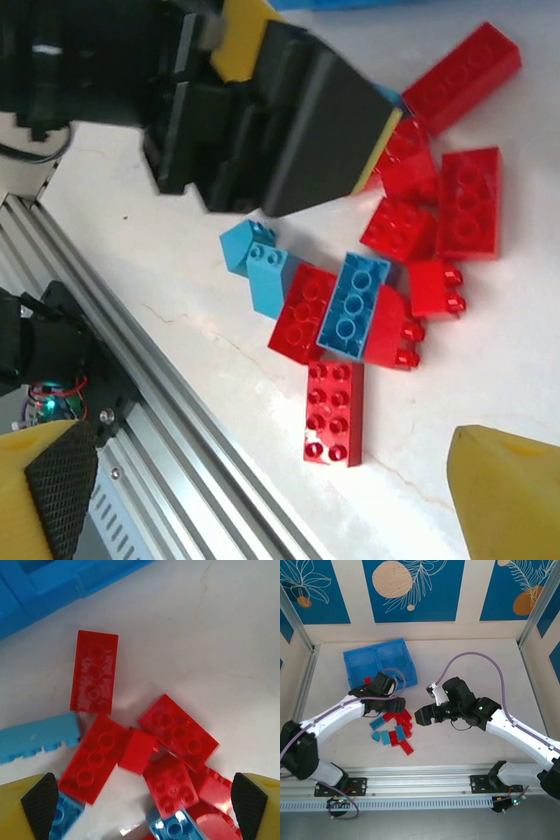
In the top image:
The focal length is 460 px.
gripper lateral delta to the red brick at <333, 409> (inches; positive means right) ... 1.6
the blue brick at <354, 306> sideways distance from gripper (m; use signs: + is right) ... 0.056
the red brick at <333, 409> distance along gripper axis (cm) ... 15.1
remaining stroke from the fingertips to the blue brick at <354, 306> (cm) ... 18.8
